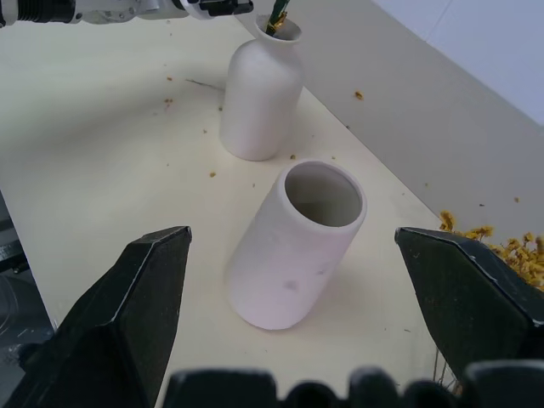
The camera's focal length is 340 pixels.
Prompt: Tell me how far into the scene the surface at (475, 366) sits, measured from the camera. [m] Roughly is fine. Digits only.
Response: 0.07

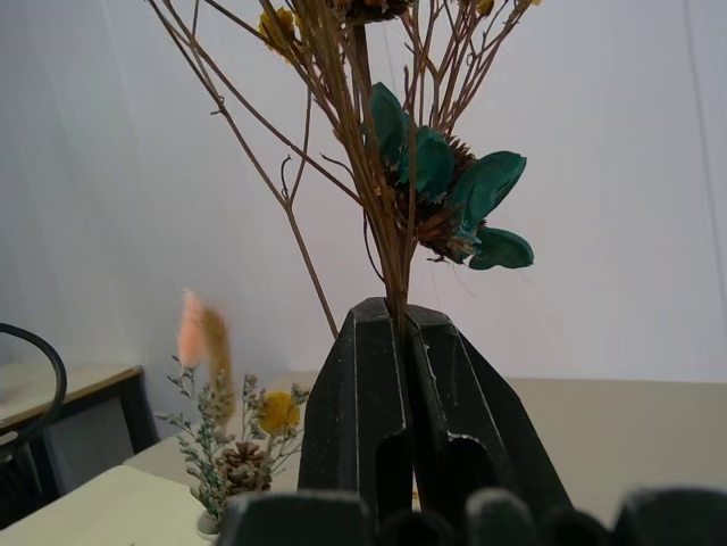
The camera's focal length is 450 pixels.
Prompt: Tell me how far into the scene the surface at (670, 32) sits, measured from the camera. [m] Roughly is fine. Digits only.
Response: 0.52

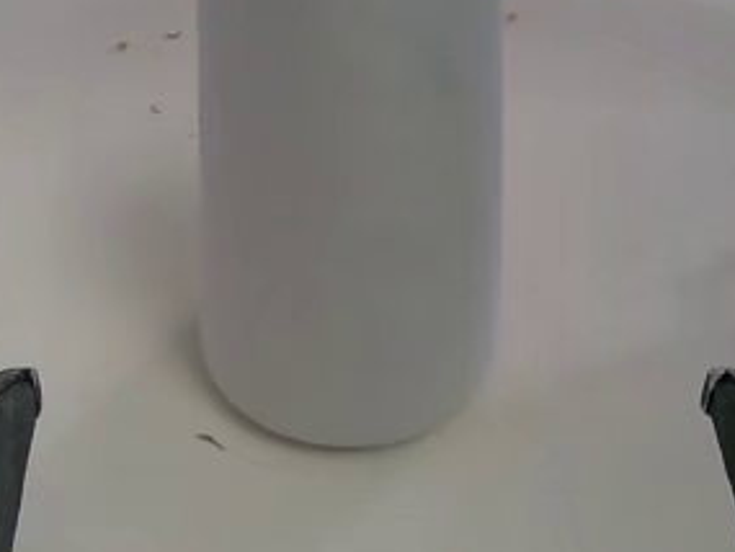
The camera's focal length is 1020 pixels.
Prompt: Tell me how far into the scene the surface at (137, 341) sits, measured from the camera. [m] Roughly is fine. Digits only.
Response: 0.29

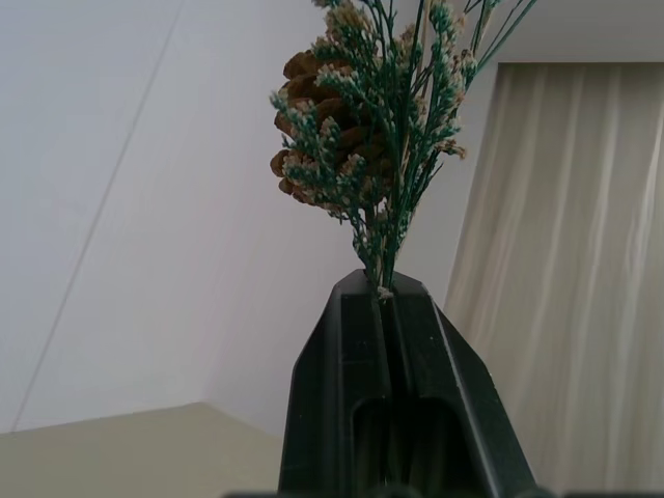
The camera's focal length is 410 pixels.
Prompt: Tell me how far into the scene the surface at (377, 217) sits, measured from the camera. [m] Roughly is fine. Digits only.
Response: 0.08

